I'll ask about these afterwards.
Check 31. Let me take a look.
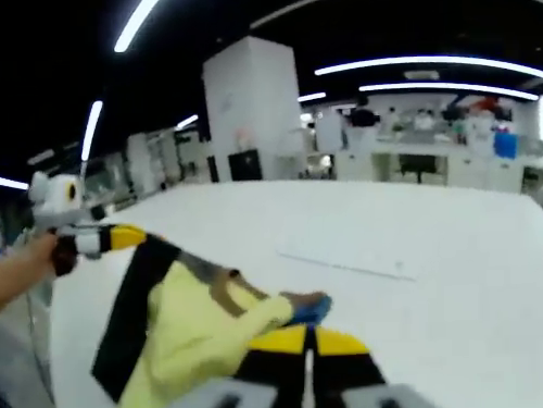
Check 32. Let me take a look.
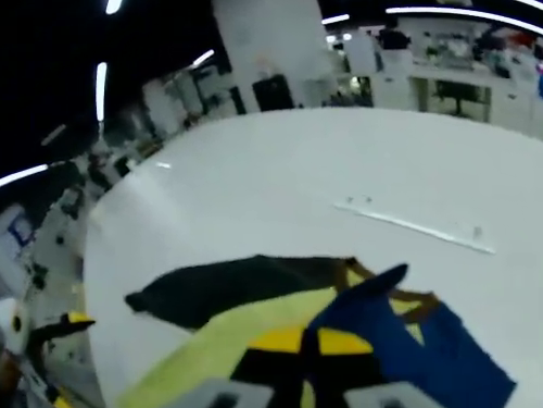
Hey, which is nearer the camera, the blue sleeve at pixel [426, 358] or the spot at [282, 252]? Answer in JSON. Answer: {"estimate": "blue sleeve at pixel [426, 358]"}
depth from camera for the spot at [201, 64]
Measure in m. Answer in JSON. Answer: {"estimate_m": 4.90}
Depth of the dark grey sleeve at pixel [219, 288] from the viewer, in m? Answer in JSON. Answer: {"estimate_m": 0.33}
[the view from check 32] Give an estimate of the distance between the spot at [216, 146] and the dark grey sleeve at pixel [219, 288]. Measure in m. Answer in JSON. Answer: {"estimate_m": 0.81}
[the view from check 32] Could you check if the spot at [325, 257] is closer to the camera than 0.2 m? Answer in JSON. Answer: {"estimate": false}
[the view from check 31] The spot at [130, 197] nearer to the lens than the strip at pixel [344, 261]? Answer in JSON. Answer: {"estimate": false}
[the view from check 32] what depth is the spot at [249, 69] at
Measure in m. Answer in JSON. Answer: {"estimate_m": 2.60}
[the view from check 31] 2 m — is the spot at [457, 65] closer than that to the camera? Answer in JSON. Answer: {"estimate": false}
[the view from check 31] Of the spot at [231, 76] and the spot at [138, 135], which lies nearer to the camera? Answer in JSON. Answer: {"estimate": "spot at [231, 76]"}
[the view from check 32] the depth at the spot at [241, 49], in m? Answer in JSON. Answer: {"estimate_m": 2.46}
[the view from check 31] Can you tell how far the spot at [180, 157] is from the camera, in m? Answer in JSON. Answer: {"estimate_m": 6.07}
